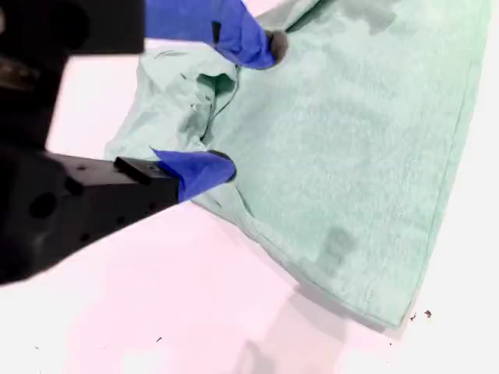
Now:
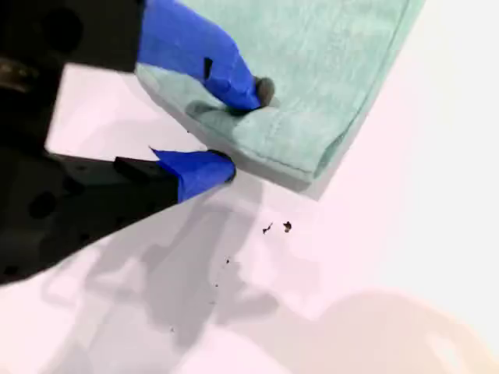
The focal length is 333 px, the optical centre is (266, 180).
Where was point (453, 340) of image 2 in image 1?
out of view
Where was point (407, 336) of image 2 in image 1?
out of view
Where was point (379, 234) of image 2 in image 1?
out of view
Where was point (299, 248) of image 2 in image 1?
[444, 274]
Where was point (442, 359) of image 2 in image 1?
out of view
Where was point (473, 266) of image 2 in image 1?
out of view
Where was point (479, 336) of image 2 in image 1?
out of view
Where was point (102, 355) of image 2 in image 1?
out of view
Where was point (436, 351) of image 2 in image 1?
out of view
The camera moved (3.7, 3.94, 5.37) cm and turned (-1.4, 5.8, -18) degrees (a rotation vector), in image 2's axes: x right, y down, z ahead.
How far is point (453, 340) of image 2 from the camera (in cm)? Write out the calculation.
Same point in image 1: out of view, so can't triangulate
Depth by eye ~ 9.1 cm
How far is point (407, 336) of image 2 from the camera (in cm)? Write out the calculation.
Same point in image 1: out of view, so can't triangulate
Depth by eye ~ 9.4 cm
